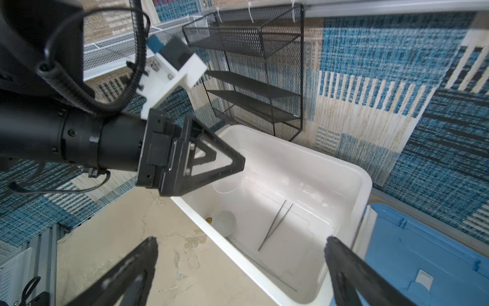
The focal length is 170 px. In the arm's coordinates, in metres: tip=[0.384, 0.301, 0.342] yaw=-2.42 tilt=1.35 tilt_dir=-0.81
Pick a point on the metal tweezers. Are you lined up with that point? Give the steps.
Metal tweezers: at (270, 231)
Where the gripper would land if it went straight down: below the picture
Error right in the picture ≈ 0.019 m
Error up in the picture ≈ 0.163 m
Picture right, in the arm's axes = (cos(yaw), sin(yaw)) = (cos(-2.42), sin(-2.42)) = (-0.751, -0.661)
Picture up, in the arm's axes = (-sin(yaw), cos(yaw)) = (0.661, -0.751)
Move = error right × picture right + error up × picture up = 0.019 × (-0.751, -0.661) + 0.163 × (0.661, -0.751) = (0.093, -0.135) m
Goal = tip + move = (0.384, 0.301) + (0.093, -0.135) = (0.477, 0.166) m
Distance to move = √(0.093² + (-0.135)²) = 0.164 m
Lined up (within 0.02 m)? 0.164 ≥ 0.02, so no
